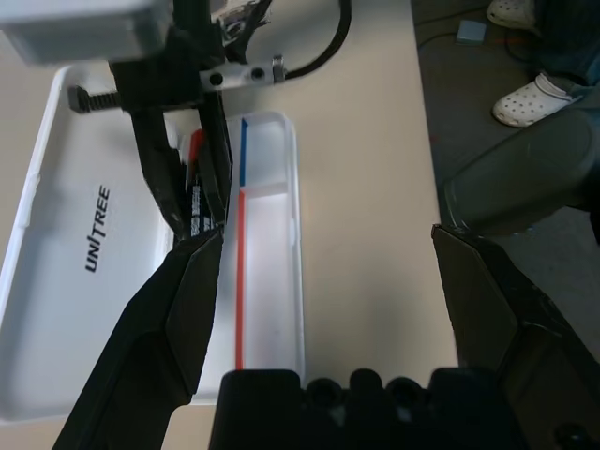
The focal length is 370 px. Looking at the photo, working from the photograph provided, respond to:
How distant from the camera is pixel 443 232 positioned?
0.115m

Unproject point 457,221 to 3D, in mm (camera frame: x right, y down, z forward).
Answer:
(190, -2, 445)

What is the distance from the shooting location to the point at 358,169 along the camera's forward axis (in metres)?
0.259

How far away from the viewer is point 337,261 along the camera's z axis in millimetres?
238

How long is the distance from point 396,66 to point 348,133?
2.69 inches

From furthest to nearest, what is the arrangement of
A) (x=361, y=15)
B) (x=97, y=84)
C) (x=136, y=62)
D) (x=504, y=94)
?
(x=504, y=94), (x=361, y=15), (x=97, y=84), (x=136, y=62)

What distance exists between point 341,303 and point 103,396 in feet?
0.572

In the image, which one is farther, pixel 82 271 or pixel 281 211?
pixel 281 211

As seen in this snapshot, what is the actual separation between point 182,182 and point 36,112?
9.74 inches

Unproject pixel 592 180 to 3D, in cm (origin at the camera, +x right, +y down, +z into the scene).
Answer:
(26.7, -3.9, 33.4)

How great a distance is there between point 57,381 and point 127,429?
0.145m

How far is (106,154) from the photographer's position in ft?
0.776

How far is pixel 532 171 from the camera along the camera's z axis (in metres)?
0.362

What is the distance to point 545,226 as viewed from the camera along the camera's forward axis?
0.901 metres

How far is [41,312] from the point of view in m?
0.183

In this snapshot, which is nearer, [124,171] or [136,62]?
[136,62]

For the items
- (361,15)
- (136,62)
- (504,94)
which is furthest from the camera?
(504,94)

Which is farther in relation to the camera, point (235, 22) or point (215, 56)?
point (235, 22)

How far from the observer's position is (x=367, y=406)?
0.060m

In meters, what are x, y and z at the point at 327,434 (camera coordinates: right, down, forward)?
(0.004, 0.033, 0.056)

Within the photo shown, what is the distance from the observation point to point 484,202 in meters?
0.410

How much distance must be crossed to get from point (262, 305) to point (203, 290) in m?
0.131

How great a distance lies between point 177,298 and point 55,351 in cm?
14.2
